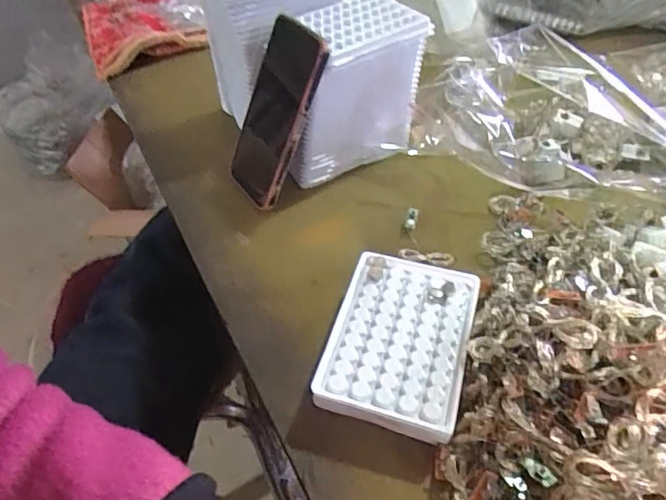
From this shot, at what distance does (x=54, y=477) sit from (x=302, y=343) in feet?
0.59

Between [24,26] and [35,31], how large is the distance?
4.1 cm

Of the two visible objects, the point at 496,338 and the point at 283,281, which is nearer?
the point at 496,338

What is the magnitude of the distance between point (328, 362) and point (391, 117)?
261 mm

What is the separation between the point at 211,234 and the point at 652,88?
1.621ft

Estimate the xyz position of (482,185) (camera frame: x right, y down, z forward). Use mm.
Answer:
(147, -63, 511)

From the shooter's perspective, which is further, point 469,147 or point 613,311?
point 469,147

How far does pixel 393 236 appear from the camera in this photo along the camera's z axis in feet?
1.57

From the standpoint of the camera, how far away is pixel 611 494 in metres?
0.28

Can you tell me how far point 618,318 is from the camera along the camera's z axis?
0.33m

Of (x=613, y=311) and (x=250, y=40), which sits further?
(x=250, y=40)

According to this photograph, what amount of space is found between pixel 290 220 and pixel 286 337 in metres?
0.13

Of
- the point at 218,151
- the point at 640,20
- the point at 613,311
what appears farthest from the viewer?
the point at 640,20

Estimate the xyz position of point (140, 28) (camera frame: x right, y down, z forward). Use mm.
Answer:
(-272, -313, 736)

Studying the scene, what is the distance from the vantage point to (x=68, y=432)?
1.009 ft

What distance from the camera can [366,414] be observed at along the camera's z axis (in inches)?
13.52

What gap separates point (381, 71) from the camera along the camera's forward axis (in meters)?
0.45

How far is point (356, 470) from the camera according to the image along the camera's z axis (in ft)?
1.12

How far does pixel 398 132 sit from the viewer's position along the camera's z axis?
52.7cm

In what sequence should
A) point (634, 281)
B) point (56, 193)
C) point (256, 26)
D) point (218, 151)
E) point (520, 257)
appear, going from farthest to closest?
point (56, 193) > point (218, 151) > point (256, 26) > point (520, 257) > point (634, 281)

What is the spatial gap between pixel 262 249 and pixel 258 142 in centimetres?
154.0

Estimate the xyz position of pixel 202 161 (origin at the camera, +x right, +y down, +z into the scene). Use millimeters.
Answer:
(-138, -94, 551)

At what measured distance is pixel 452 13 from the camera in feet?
2.85
